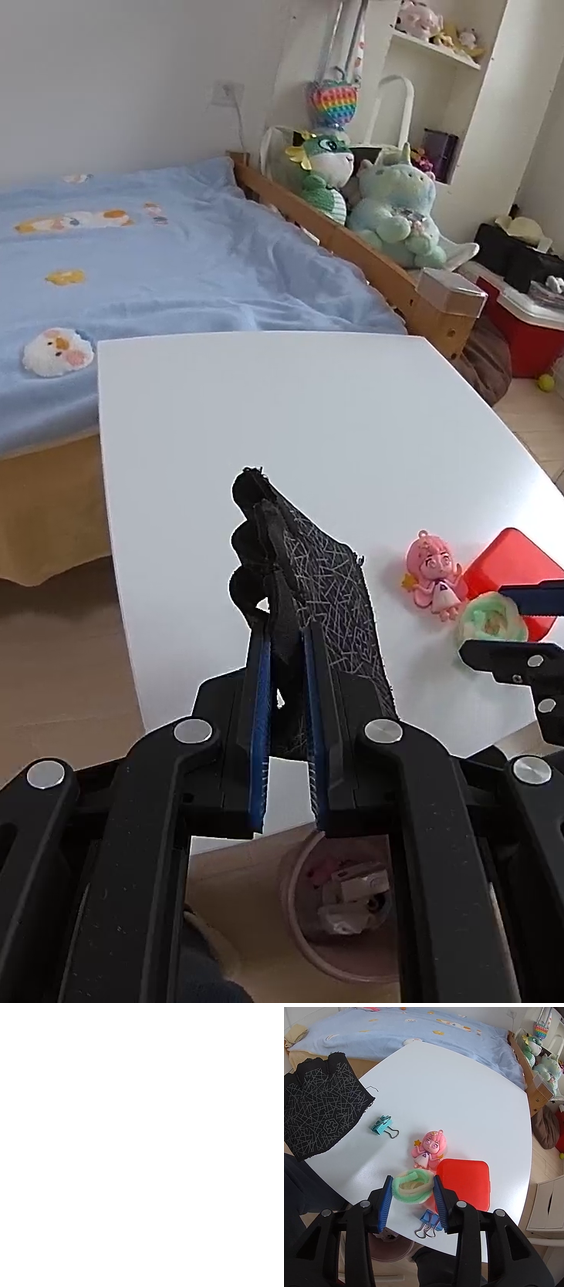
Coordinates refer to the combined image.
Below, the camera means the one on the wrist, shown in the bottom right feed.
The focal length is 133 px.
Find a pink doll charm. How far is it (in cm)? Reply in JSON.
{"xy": [431, 1147], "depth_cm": 14.3}
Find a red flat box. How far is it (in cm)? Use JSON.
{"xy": [464, 1183], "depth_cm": 12.4}
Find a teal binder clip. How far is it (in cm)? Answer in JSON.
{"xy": [382, 1125], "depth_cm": 16.0}
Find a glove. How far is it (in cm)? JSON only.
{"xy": [320, 1117], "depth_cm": 9.3}
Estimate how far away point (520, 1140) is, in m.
0.175
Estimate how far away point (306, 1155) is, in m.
0.089
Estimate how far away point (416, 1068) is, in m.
0.223
